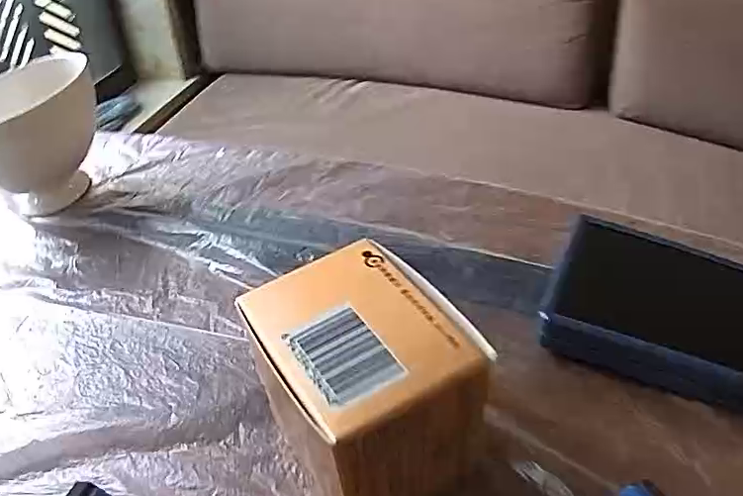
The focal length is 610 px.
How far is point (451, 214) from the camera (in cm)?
27.5
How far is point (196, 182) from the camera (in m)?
0.309
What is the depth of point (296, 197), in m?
0.293
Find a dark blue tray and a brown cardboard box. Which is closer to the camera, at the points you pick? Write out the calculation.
Dark blue tray: pixel (724, 333), depth ≈ 19.7 cm
Brown cardboard box: pixel (372, 372), depth ≈ 14.7 cm
Compare the depths: 14.7 < 19.7
Answer: brown cardboard box
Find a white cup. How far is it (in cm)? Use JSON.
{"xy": [31, 135], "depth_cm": 26.0}
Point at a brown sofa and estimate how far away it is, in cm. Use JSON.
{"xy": [596, 75], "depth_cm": 114.3}
